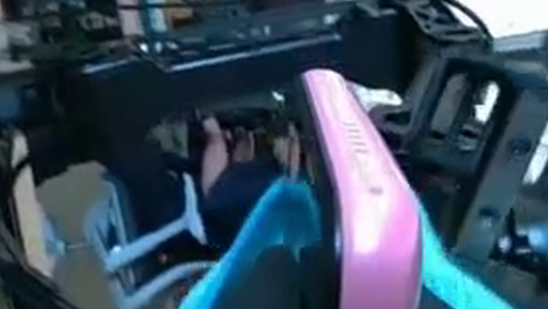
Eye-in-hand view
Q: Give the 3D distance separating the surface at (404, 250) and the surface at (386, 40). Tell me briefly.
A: ~48.4 centimeters
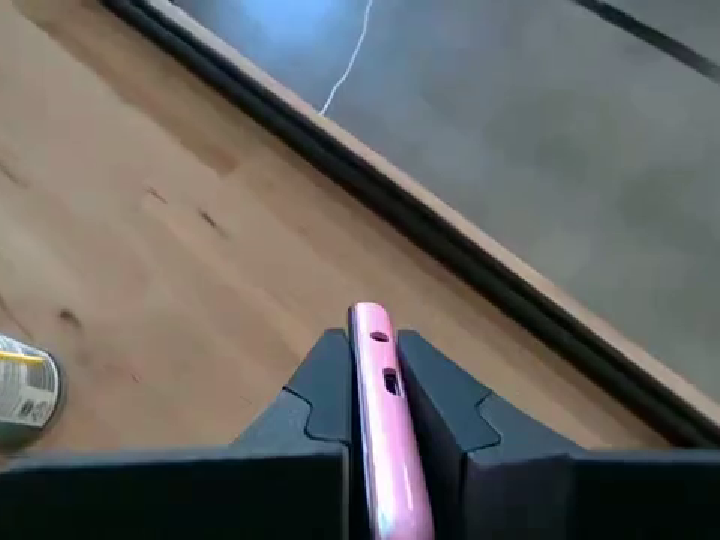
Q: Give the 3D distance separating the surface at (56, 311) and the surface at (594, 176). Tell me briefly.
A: ~149.4 centimeters
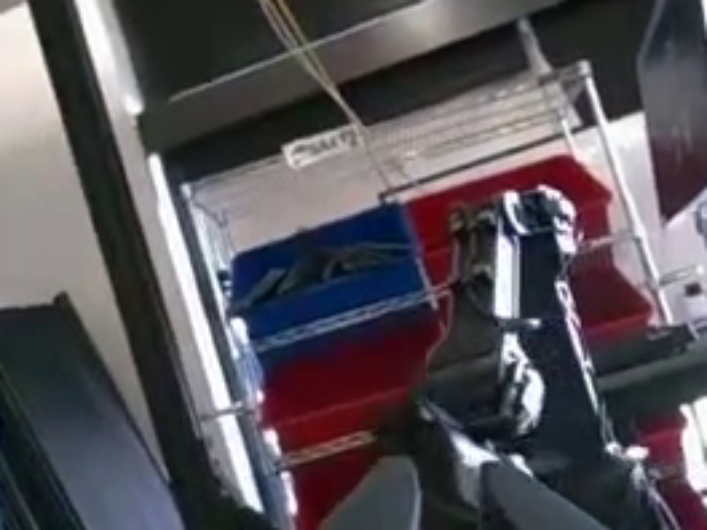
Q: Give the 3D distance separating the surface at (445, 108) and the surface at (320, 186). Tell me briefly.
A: ~64.7 centimeters
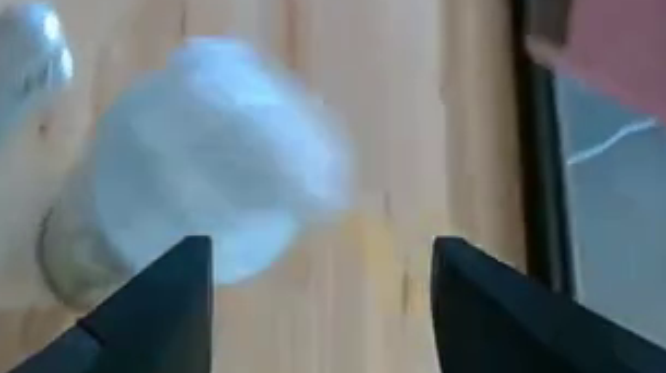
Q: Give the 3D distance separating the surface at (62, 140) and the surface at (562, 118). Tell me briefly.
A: ~32.3 centimeters
